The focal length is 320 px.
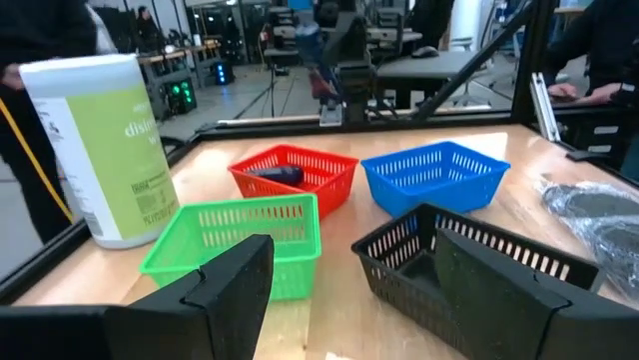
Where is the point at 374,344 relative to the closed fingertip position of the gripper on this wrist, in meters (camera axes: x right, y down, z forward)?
(0.033, 0.111, 0.150)

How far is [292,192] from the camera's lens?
1.309 ft

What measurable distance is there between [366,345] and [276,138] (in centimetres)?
61.1

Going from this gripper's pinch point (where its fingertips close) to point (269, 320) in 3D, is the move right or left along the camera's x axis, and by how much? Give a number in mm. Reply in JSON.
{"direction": "left", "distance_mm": 58}

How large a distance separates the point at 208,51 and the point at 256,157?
418.2 cm

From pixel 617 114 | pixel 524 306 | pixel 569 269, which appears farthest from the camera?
pixel 617 114

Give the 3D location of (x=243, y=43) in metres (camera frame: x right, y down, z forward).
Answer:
(-1.002, -1.767, 4.078)

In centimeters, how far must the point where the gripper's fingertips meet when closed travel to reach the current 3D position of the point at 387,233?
21.8

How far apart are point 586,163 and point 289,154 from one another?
0.514m

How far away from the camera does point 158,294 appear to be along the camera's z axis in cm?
6.3

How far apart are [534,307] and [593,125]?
0.970 meters

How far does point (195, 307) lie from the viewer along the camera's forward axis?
58 millimetres

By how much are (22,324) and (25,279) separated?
44.9 cm

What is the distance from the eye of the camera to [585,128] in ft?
2.585

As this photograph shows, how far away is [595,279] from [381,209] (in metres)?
0.243

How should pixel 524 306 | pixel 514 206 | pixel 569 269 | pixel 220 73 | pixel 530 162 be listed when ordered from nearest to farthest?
pixel 524 306, pixel 569 269, pixel 514 206, pixel 530 162, pixel 220 73

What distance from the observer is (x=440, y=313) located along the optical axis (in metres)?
0.240

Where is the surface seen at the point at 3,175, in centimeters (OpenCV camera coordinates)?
(-305.1, -7.3, 306.5)

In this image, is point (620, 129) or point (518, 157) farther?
point (620, 129)

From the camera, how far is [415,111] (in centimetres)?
78.5

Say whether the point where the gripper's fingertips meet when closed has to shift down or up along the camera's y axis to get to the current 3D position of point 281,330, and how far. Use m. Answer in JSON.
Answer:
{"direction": "down", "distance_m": 0.109}

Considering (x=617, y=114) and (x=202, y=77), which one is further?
(x=202, y=77)

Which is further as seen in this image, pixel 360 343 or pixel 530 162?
pixel 530 162

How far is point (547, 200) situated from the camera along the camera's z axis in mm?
409

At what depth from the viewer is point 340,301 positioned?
0.996ft

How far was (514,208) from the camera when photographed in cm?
41.7

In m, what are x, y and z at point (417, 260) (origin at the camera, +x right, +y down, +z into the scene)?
(0.102, 0.083, 0.344)
